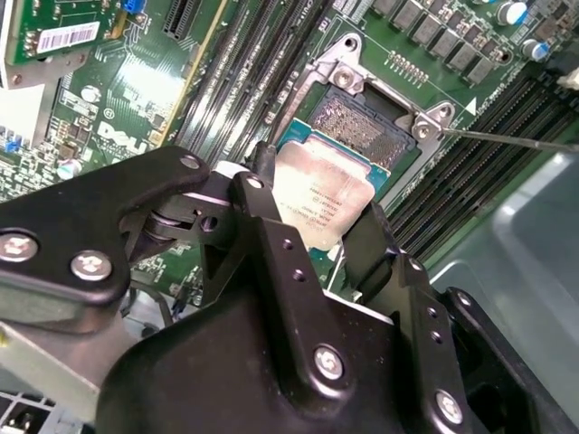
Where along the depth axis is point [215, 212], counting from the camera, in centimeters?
It's roughly 10.7 cm from the lens.
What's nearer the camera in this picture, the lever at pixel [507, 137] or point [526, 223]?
The lever at pixel [507, 137] sits closer.
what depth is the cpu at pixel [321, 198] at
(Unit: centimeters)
Looks like 15.2 cm.
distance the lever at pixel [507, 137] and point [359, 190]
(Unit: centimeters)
~5.9 cm
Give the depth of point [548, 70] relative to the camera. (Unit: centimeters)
It's roughly 14.9 cm from the lens.
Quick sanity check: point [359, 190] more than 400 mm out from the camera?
no
